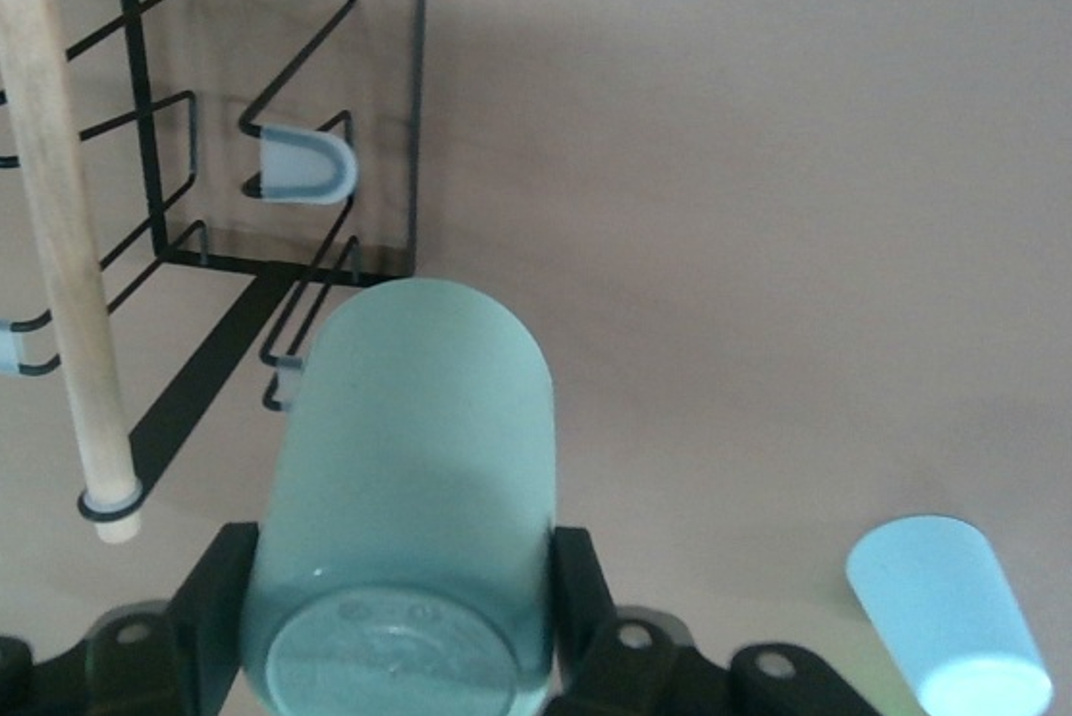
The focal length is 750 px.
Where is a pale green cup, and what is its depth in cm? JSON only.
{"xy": [409, 442], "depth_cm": 14.2}
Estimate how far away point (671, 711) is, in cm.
10.3
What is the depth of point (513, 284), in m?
0.373
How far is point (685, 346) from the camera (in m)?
0.377
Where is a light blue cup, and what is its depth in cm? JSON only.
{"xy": [951, 622], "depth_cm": 36.6}
